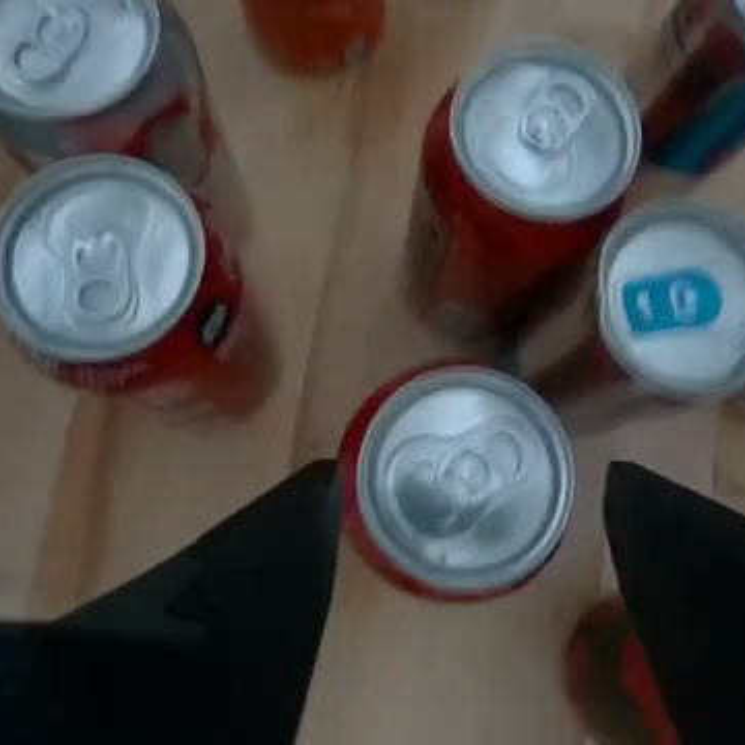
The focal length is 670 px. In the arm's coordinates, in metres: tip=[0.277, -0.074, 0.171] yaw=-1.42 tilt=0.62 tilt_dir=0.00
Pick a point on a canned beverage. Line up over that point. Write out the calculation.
Canned beverage: at (456, 456)
Where the gripper would land: (437, 515)
Gap right in the picture ≈ 0.005 m
Gap up in the picture ≈ 0.014 m
Picture right, in the arm's axes = (cos(yaw), sin(yaw)) = (cos(-1.42), sin(-1.42)) = (0.150, -0.989)
Picture up, in the arm's axes = (-sin(yaw), cos(yaw)) = (0.989, 0.150)
Move = gap right · picture right + gap up · picture up = 0.005 · (0.150, -0.989) + 0.014 · (0.989, 0.150) = (0.015, -0.003) m
Goal = tip + move = (0.277, -0.074) + (0.015, -0.003) = (0.292, -0.077) m
Length of the move = √(0.015² + (-0.003)²) = 0.015 m
Lined up to begin with (within 0.02 m)? 0.015 < 0.02, so yes
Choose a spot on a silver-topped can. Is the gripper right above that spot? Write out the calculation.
Silver-topped can: at (663, 342)
Where the gripper would land: (437, 515)
Gap right in the picture ≈ 0.056 m
Gap up in the picture ≈ 0.042 m
Picture right, in the arm's axes = (cos(yaw), sin(yaw)) = (cos(-1.42), sin(-1.42)) = (0.150, -0.989)
Picture up, in the arm's axes = (-sin(yaw), cos(yaw)) = (0.989, 0.150)
Move = gap right · picture right + gap up · picture up = 0.056 · (0.150, -0.989) + 0.042 · (0.989, 0.150) = (0.050, -0.049) m
Goal = tip + move = (0.277, -0.074) + (0.050, -0.049) = (0.327, -0.123) m
Length of the move = √(0.050² + (-0.049)²) = 0.070 m
Lined up (within 0.02 m)? 0.070 ≥ 0.02, so no
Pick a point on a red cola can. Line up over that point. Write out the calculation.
Red cola can: at (83, 71)
Where the gripper would land: (437, 515)
Gap right in the picture ≈ -0.096 m
Gap up in the picture ≈ 0.117 m
Picture right, in the arm's axes = (cos(yaw), sin(yaw)) = (cos(-1.42), sin(-1.42)) = (0.150, -0.989)
Picture up, in the arm's axes = (-sin(yaw), cos(yaw)) = (0.989, 0.150)
Move = gap right · picture right + gap up · picture up = -0.096 · (0.150, -0.989) + 0.117 · (0.989, 0.150) = (0.101, 0.112) m
Goal = tip + move = (0.277, -0.074) + (0.101, 0.112) = (0.378, 0.038) m
Length of the move = √(0.101² + 0.112²) = 0.151 m
Lined up to begin with (within 0.02 m)? 0.151 ≥ 0.02, so no
